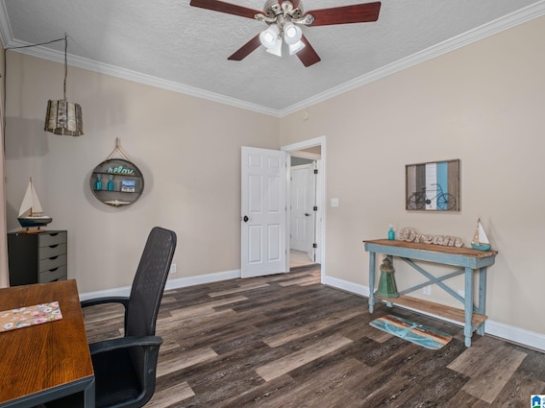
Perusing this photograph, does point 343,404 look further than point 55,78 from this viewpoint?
No

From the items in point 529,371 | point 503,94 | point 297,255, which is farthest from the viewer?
point 297,255

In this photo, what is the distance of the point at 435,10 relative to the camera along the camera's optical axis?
2419 mm

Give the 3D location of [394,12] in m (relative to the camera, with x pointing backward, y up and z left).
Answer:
(-2.43, 1.65, -1.04)

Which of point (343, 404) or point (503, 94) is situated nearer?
point (343, 404)

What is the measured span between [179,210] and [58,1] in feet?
8.09

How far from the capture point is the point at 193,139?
4014 mm

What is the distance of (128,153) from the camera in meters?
3.46

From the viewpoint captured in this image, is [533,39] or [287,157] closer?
[533,39]

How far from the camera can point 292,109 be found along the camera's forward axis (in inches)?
186

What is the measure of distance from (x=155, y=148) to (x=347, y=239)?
2888 millimetres

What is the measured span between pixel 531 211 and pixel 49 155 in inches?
185

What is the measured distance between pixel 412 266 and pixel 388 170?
1.14 m

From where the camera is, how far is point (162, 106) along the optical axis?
373 centimetres

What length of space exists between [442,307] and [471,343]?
371mm

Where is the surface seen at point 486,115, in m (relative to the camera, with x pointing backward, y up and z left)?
(-2.70, 0.83, -1.99)

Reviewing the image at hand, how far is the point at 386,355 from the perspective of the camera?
2266mm

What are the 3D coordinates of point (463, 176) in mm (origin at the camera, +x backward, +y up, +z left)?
(-2827, 275, -1870)

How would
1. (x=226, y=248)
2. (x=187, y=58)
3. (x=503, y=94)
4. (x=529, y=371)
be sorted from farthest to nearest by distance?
(x=226, y=248), (x=187, y=58), (x=503, y=94), (x=529, y=371)

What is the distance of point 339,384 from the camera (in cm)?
190

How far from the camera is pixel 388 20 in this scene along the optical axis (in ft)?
8.35

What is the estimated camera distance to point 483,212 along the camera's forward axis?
2.70 meters

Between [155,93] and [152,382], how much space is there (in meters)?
3.58
